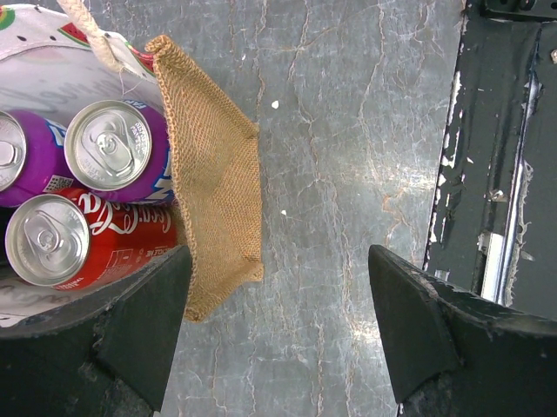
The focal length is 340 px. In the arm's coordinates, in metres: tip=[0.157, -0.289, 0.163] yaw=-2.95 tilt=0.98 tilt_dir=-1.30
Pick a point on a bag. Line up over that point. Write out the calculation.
Bag: pixel (53, 77)
Where the gripper would land: (301, 246)
Gap right in the picture ≈ -0.161 m
Gap up in the picture ≈ 0.117 m
Picture right, in the arm's axes = (cos(yaw), sin(yaw)) = (cos(-2.95), sin(-2.95)) = (-0.982, -0.190)
Picture up, in the arm's axes = (-sin(yaw), cos(yaw)) = (0.190, -0.982)
Move = gap right × picture right + gap up × picture up = -0.161 × (-0.982, -0.190) + 0.117 × (0.190, -0.982) = (0.180, -0.084) m
Goal = tip + move = (0.157, -0.289) + (0.180, -0.084) = (0.337, -0.373) m
Distance to move = √(0.180² + (-0.084)²) = 0.199 m
Lined up before the move (within 0.02 m)? 0.199 ≥ 0.02, so no
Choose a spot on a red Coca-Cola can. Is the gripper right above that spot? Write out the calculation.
Red Coca-Cola can: pixel (72, 239)
Where the gripper would land: (301, 246)
Gap right in the picture ≈ -0.124 m
Gap up in the picture ≈ 0.006 m
Picture right, in the arm's axes = (cos(yaw), sin(yaw)) = (cos(-2.95), sin(-2.95)) = (-0.982, -0.190)
Picture up, in the arm's axes = (-sin(yaw), cos(yaw)) = (0.190, -0.982)
Move = gap right × picture right + gap up × picture up = -0.124 × (-0.982, -0.190) + 0.006 × (0.190, -0.982) = (0.123, 0.018) m
Goal = tip + move = (0.157, -0.289) + (0.123, 0.018) = (0.280, -0.271) m
Distance to move = √(0.123² + 0.018²) = 0.124 m
Lined up (within 0.02 m)? 0.124 ≥ 0.02, so no
